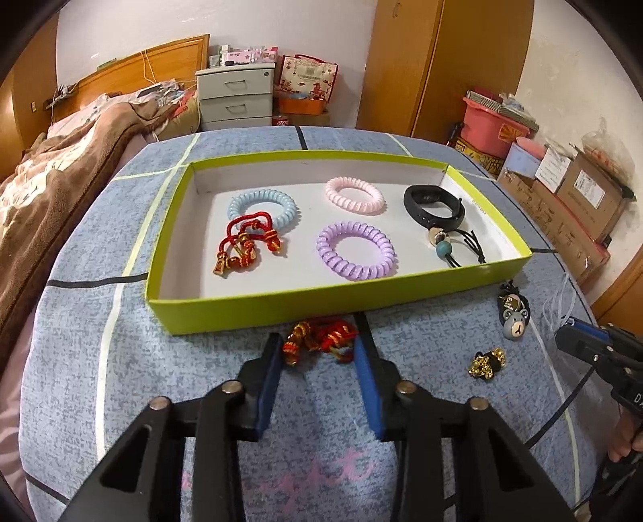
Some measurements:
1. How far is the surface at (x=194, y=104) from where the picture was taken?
91 cm
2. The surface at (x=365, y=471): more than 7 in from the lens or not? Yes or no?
No
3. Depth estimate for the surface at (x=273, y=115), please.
123 cm
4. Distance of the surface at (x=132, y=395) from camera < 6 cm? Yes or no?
No
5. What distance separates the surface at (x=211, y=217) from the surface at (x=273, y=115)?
140 cm
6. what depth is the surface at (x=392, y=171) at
23 cm
